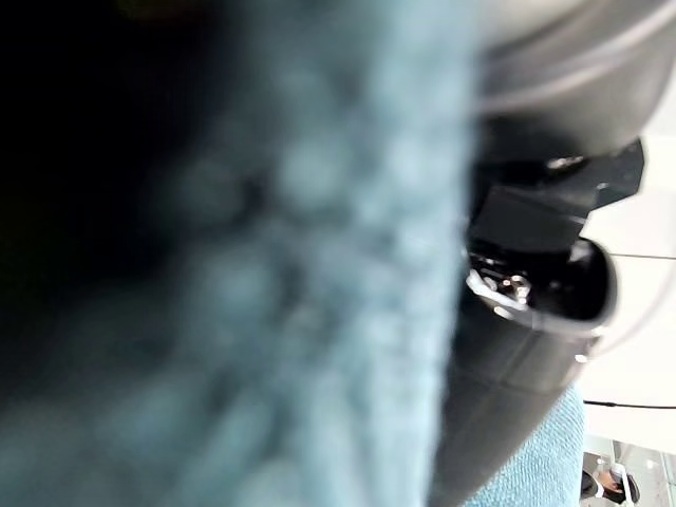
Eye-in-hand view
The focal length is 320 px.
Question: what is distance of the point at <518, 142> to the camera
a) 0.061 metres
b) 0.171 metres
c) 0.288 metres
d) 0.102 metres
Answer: a) 0.061 metres

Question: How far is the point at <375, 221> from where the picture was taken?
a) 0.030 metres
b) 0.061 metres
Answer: b) 0.061 metres

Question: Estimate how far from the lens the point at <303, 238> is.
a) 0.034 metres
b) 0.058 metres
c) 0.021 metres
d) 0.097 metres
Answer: b) 0.058 metres

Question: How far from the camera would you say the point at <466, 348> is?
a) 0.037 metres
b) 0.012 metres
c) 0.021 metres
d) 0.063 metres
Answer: d) 0.063 metres

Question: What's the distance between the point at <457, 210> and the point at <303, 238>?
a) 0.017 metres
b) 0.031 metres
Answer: b) 0.031 metres

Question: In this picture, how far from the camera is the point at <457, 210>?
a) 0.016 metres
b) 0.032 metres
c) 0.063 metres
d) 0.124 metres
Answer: c) 0.063 metres

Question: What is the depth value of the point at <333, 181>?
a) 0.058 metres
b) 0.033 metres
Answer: a) 0.058 metres

